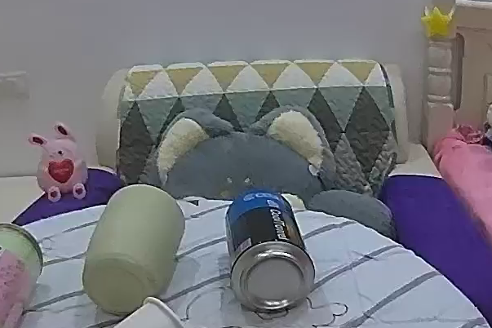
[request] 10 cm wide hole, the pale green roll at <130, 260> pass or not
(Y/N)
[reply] Y
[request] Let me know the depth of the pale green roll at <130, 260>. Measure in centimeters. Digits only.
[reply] 36.9
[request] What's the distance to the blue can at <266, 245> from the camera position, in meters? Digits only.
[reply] 0.368
